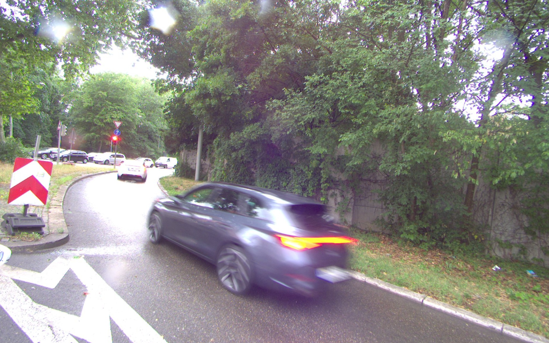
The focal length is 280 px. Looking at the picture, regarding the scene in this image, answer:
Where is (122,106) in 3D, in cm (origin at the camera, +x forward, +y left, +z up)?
(5498, 2980, 1370)

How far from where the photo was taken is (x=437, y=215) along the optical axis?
8176mm

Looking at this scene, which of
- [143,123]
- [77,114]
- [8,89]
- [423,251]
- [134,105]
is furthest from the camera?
[143,123]

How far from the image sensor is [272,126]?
28.3ft

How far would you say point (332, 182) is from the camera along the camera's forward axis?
368 inches

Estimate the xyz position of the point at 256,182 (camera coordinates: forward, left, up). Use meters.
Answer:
(11.08, 0.76, -0.12)

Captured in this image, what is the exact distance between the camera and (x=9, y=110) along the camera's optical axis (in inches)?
699

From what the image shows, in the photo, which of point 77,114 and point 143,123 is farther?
point 143,123

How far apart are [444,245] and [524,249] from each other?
180 centimetres

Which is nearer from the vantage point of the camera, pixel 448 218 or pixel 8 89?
pixel 448 218

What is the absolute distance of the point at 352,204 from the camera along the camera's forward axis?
9.45 m

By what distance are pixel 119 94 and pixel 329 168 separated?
58.9m

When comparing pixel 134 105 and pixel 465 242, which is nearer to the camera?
pixel 465 242

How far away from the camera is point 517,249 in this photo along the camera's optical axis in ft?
23.7

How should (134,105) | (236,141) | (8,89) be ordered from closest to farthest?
(236,141) → (8,89) → (134,105)

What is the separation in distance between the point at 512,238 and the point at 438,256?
230cm

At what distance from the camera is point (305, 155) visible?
942cm

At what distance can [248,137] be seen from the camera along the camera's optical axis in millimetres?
8564

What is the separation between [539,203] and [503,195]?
0.76 metres

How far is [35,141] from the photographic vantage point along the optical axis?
48.0 m

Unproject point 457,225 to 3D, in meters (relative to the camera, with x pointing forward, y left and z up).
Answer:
(7.50, -4.82, -1.19)

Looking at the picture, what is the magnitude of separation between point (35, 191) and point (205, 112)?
19.9 feet

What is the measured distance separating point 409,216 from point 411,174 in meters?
2.29
